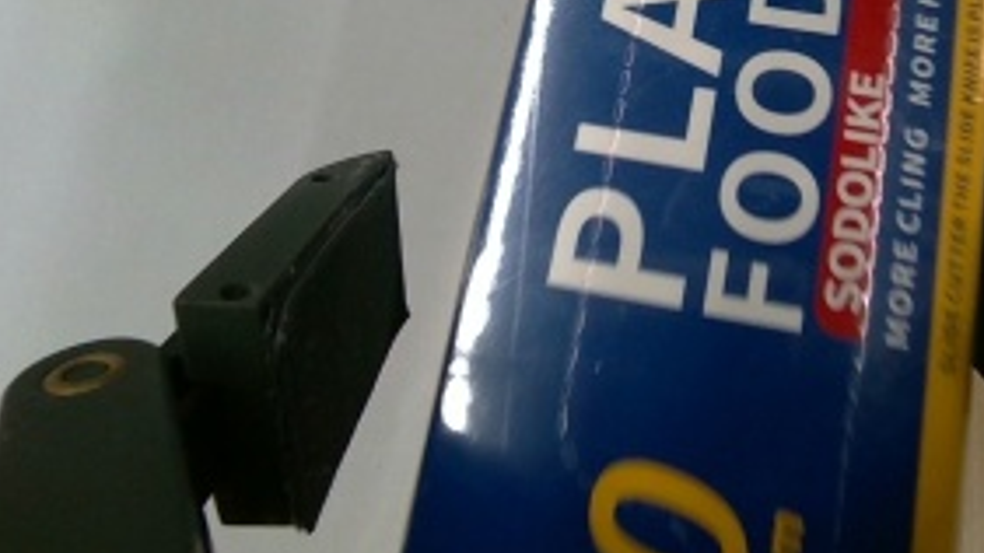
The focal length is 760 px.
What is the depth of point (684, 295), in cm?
7.9
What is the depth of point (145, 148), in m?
0.19
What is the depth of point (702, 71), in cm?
8.0
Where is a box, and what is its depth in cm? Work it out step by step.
Location: (695, 442)
Opposite edges: (492, 171), (977, 208)
Size in the image = sqrt((977 - 492)^2 + (208 - 171)^2) = 486 px
Real size ≈ 4.9 cm
Distance from the camera = focal length * real size / size in the image = 760 * 4.9 / 486 = 7.7 cm
